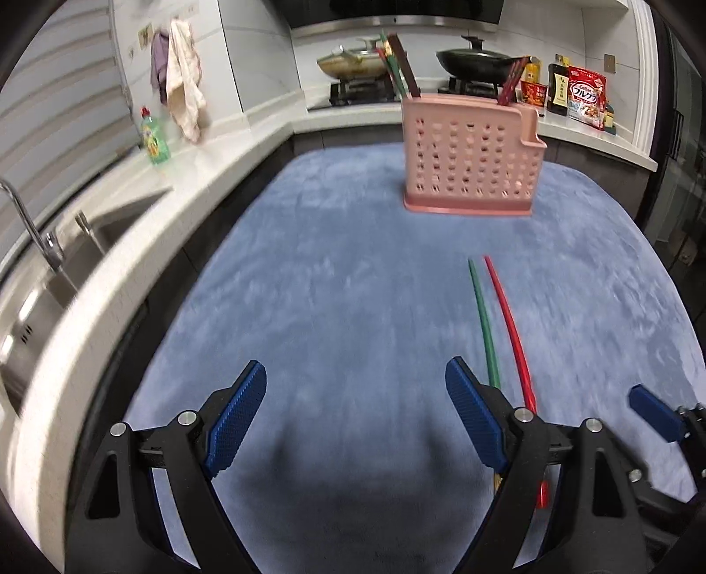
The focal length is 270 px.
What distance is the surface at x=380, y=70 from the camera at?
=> 676 millimetres.
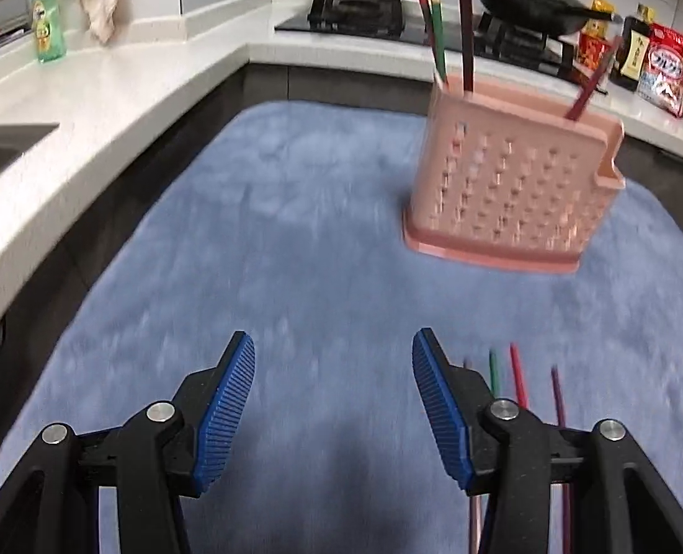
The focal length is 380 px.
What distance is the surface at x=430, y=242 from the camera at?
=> 327 millimetres.
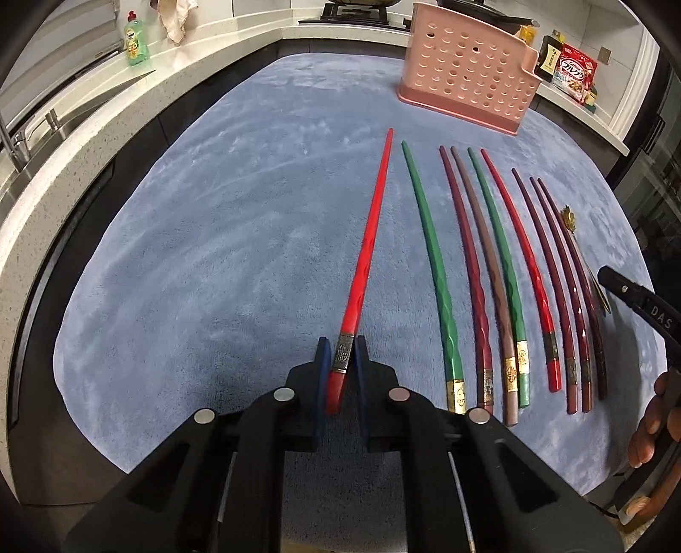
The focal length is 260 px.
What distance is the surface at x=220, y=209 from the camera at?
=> 164 millimetres.
